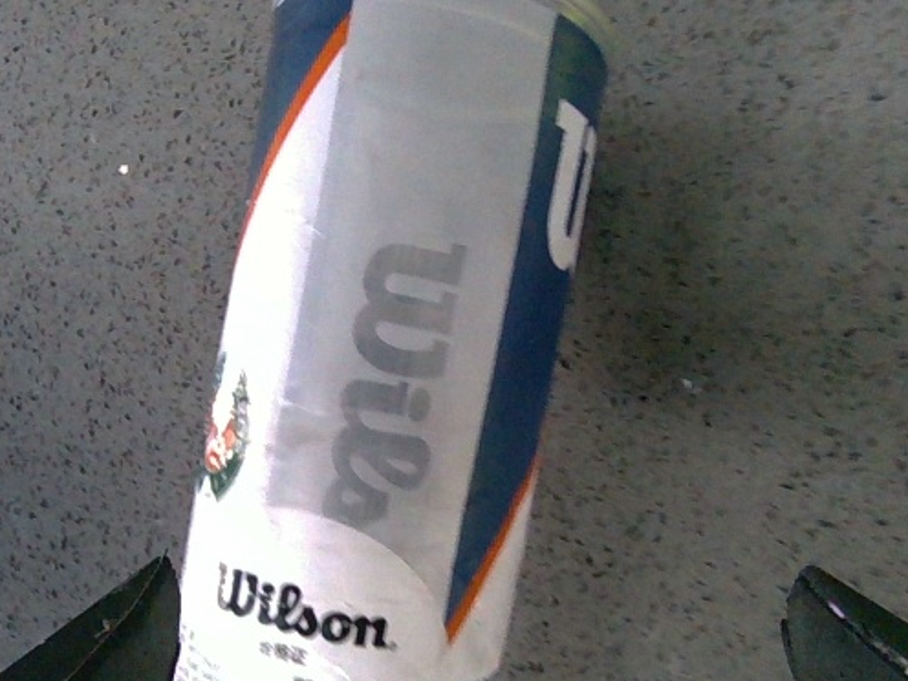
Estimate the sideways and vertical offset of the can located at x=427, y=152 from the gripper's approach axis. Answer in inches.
left by 0.2 inches, up by 1.8 inches
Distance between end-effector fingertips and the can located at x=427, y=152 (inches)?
2.8 inches
